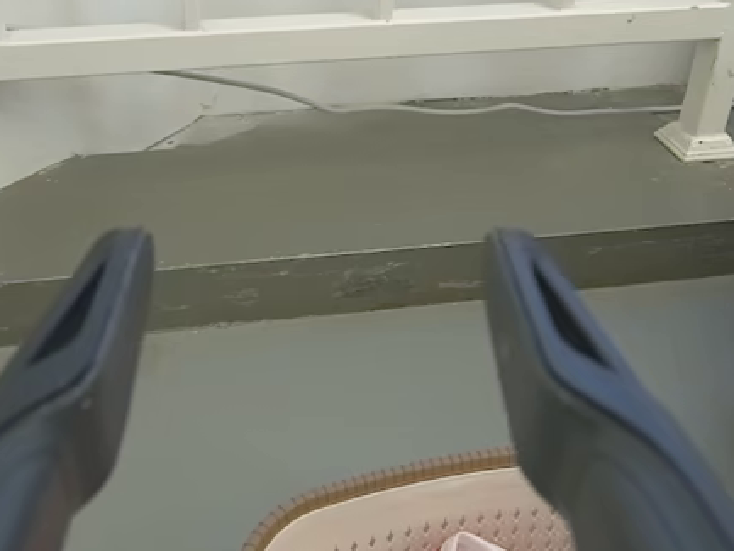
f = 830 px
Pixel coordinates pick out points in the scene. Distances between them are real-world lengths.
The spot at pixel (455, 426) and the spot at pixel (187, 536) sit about 24.9 cm from each other.
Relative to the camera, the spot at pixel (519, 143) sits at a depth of 103.1 cm.
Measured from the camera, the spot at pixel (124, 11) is 91.7 cm away.
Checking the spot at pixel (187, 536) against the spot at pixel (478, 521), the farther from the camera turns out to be the spot at pixel (187, 536).
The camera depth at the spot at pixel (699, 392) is 78.6 cm.
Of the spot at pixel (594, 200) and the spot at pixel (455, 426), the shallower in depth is the spot at pixel (455, 426).
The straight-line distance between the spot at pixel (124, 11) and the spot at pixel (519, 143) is 50.0 cm.
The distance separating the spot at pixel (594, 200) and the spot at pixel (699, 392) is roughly 24.0 cm.
